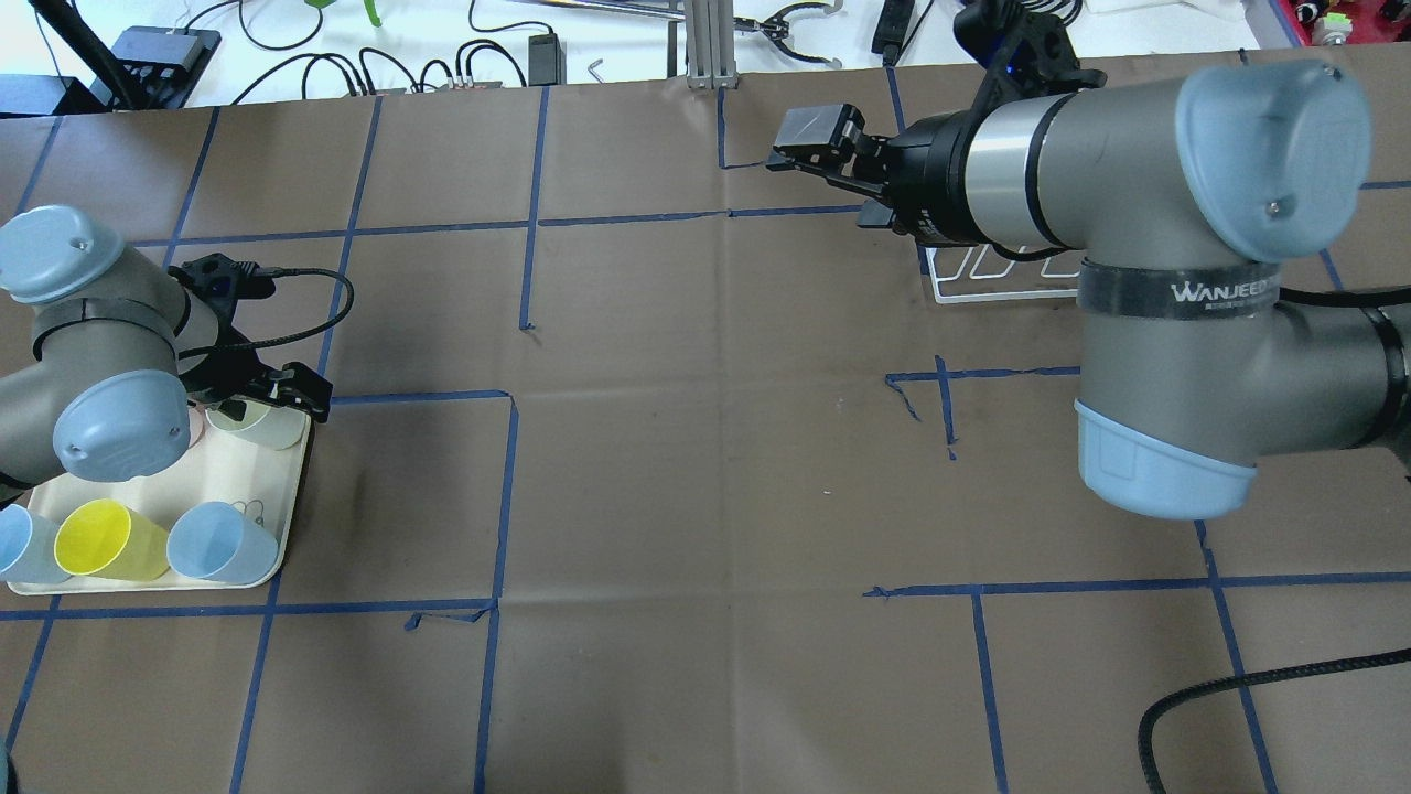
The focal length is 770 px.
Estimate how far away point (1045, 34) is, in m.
0.424
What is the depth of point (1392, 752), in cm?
69.7
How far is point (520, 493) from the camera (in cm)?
84.2
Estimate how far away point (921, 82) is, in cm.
105.0
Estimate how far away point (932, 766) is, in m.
0.714
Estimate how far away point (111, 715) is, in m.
0.774
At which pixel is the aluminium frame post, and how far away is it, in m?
(711, 64), 1.029 m
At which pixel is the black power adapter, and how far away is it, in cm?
(547, 53), 121.6 cm
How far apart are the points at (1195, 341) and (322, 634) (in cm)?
81.2
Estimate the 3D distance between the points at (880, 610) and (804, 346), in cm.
30.7
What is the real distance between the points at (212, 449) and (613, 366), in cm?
46.8
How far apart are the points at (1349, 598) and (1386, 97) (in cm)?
67.9
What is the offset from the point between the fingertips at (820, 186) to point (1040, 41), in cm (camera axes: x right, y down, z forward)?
9.9, -4.0, -14.5
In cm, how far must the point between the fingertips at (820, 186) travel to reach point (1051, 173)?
23.1
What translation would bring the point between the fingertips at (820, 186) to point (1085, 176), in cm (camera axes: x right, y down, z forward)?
8.4, 5.7, -22.7
